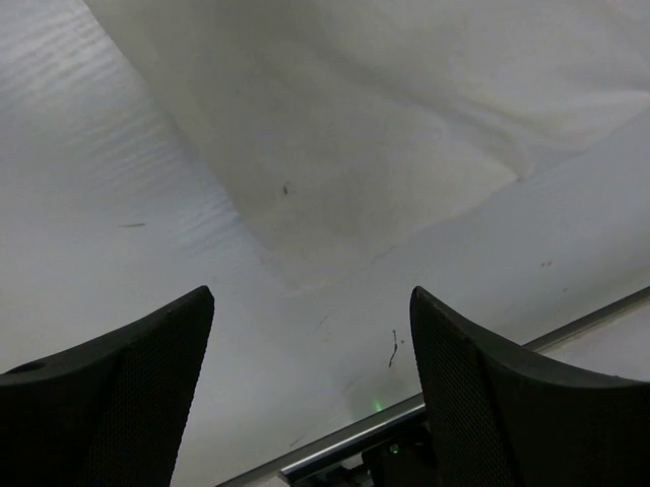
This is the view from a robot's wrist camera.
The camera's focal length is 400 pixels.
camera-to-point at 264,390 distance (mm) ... 288
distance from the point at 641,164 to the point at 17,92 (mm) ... 332
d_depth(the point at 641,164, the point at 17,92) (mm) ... 93
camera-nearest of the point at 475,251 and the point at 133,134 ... point at 133,134
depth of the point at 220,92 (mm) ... 171
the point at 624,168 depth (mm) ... 247
